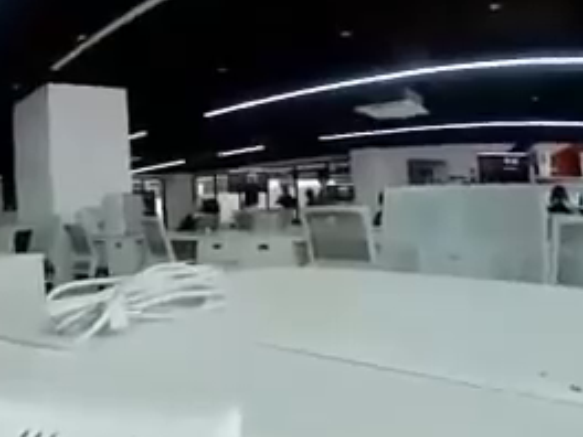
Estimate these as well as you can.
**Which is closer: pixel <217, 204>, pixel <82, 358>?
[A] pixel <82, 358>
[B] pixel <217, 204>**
[A]

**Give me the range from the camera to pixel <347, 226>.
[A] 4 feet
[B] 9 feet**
[B]

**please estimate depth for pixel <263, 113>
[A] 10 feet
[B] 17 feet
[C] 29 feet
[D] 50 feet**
[B]

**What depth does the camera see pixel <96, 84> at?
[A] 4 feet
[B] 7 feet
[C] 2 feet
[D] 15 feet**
[D]

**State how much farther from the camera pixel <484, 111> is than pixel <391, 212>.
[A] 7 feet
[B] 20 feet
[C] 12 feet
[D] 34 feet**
[C]

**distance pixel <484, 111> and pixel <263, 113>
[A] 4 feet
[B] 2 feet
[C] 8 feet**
[C]

